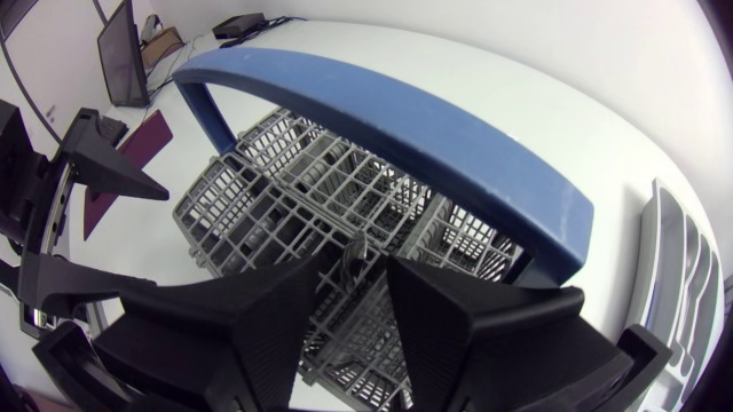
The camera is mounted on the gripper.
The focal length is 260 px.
Find the depth of pixel [212, 103]. Give it in inches.
roughly 6.1 inches

Report the depth value at pixel [146, 128]. Give it in inches.
roughly 20.4 inches

Give the 3D distance separating pixel [194, 168] and pixel [260, 103]. Give it in inches.
roughly 6.8 inches

